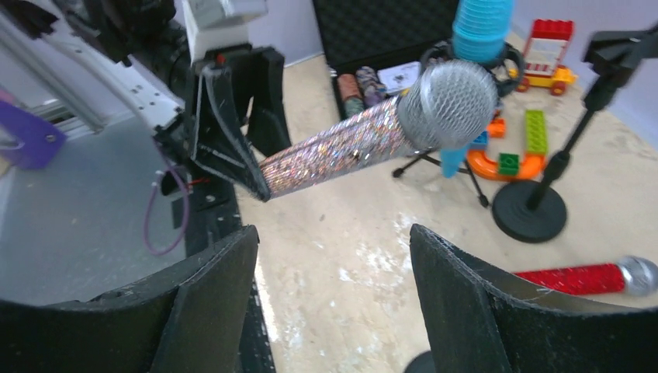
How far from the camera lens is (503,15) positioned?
0.870ft

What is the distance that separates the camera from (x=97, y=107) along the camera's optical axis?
0.81 metres

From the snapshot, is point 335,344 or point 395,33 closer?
point 335,344

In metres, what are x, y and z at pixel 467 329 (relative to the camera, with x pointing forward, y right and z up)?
(0.086, 0.034, -0.035)

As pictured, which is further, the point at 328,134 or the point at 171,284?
the point at 328,134

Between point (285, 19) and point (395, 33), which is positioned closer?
point (395, 33)

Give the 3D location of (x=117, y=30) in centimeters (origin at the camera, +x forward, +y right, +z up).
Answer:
(31.5, -20.7, 15.2)

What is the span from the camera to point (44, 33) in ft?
1.54

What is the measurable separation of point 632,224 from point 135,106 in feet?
2.60

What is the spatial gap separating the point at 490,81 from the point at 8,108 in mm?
968

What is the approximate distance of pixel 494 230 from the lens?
53.4cm

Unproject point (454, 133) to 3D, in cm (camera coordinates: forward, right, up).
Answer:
(19.1, 6.8, 3.3)

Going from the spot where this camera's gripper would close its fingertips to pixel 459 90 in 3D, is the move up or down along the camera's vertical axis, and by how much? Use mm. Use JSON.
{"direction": "up", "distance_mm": 81}

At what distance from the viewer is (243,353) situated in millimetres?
498

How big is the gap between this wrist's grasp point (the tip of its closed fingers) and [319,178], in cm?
13.0

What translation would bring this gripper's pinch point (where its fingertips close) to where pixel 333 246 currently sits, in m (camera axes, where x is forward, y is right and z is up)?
(0.419, -0.002, -0.067)

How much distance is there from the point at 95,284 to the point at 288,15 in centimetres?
69.8

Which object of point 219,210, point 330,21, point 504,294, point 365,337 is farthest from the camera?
point 330,21

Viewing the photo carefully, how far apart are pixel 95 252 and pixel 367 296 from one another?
0.53 metres

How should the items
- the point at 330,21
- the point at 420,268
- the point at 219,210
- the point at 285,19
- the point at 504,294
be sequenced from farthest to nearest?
the point at 285,19
the point at 330,21
the point at 219,210
the point at 420,268
the point at 504,294

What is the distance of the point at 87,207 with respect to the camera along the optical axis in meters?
0.70

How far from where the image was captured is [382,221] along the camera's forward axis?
0.58 m

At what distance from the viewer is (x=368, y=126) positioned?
226 millimetres

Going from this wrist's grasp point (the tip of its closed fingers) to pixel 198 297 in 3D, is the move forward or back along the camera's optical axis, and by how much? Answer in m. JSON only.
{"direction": "back", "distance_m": 0.063}

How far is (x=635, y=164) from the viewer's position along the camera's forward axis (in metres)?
0.55

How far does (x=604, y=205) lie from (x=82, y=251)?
0.92 meters

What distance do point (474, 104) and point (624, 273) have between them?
415 millimetres
